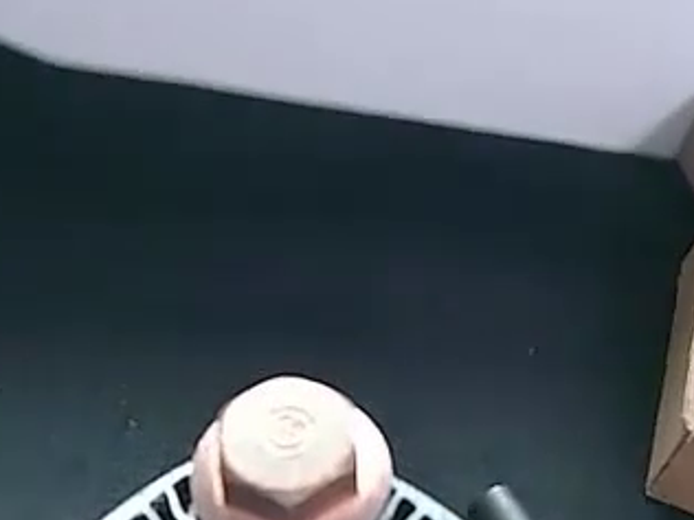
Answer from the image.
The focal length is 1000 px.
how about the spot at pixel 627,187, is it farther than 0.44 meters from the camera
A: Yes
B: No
A
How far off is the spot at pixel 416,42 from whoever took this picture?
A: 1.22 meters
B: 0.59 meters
B
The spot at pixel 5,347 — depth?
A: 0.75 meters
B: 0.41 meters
B
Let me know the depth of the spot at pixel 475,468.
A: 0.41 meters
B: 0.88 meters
A
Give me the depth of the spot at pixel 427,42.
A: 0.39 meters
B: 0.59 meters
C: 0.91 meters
B
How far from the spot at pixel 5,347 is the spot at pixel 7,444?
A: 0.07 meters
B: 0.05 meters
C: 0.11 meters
B
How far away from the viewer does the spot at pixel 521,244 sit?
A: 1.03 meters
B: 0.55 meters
B
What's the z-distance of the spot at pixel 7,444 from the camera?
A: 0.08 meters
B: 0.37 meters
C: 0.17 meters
B
